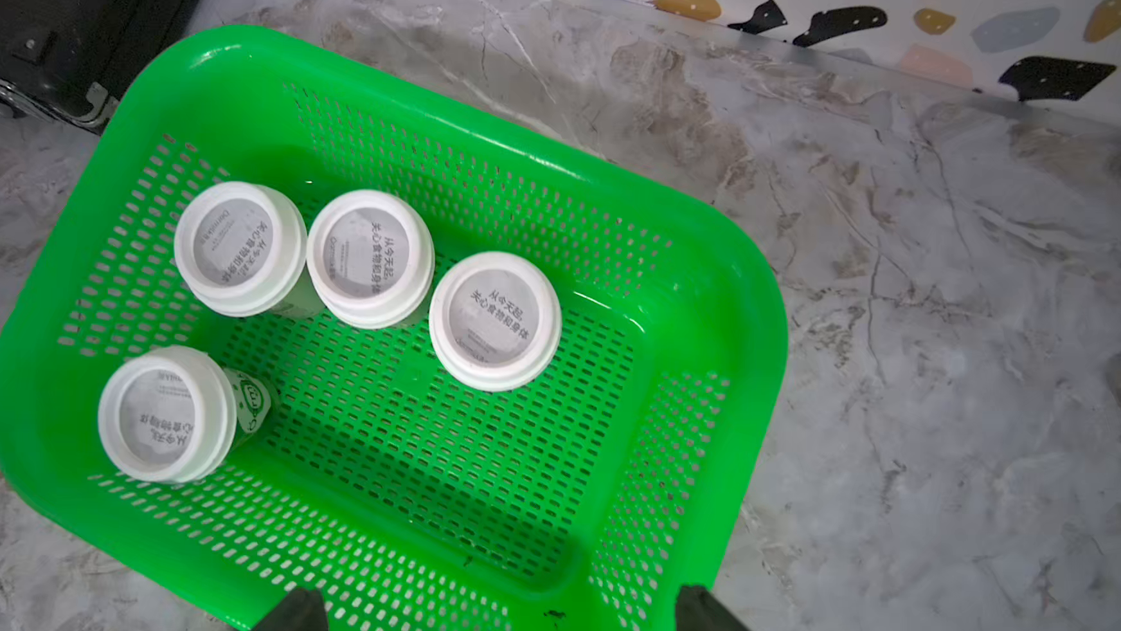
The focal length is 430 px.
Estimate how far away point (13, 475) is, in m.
0.216
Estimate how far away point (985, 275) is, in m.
0.302
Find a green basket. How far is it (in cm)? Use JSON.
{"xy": [498, 529], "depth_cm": 29.4}
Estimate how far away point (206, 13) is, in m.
0.356
